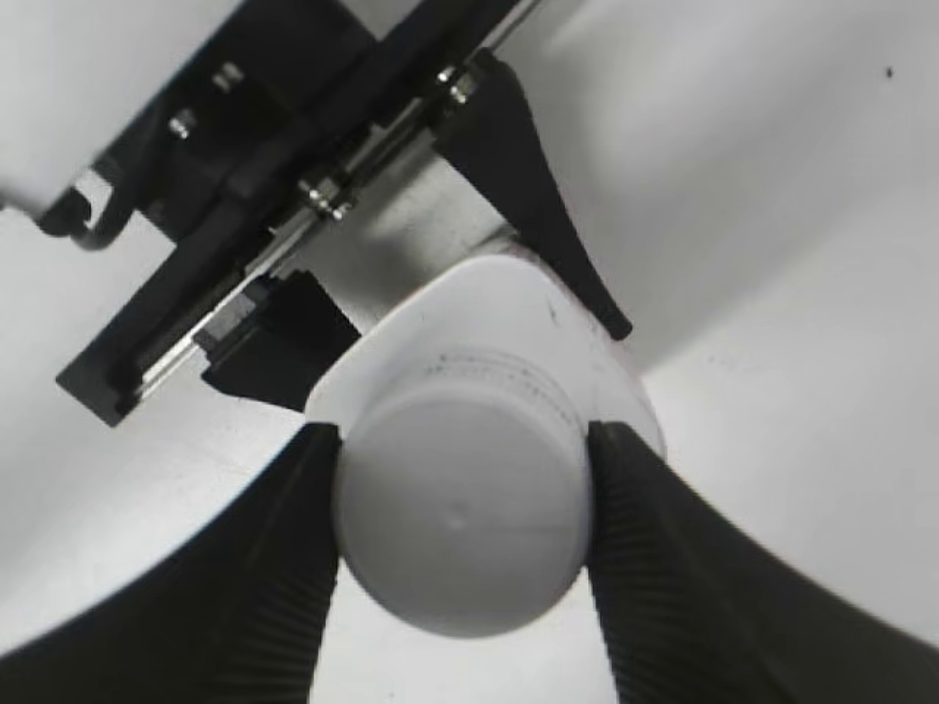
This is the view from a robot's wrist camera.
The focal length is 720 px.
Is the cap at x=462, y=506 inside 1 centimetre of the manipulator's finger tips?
no

